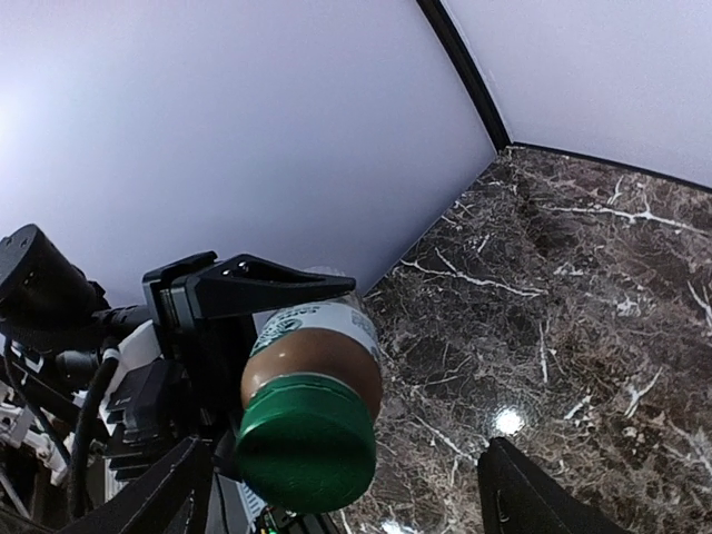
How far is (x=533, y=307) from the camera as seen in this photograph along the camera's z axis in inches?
18.68

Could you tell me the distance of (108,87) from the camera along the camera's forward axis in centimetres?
43.6

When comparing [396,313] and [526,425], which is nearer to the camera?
[526,425]

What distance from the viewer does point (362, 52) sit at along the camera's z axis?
0.587 m

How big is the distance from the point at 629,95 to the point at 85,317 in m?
0.692

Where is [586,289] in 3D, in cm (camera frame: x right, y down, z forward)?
(32.1, 2.9, 43.7)

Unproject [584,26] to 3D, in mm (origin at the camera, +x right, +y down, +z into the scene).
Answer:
(349, -353, 403)

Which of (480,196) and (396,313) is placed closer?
(396,313)

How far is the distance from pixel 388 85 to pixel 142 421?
0.664m

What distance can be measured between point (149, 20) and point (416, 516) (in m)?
0.753

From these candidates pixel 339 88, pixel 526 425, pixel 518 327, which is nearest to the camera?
pixel 526 425

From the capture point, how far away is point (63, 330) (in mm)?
171

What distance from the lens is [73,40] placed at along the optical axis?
38.5cm

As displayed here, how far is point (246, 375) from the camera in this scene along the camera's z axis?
130 mm

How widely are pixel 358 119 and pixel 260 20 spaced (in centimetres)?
23.9

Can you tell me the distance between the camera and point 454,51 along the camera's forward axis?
0.643 m

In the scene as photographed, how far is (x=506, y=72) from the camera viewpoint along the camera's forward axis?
61.5 cm

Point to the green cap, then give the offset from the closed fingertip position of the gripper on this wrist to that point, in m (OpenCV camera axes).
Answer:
(307,445), offset (-0.011, -0.004, 0.001)
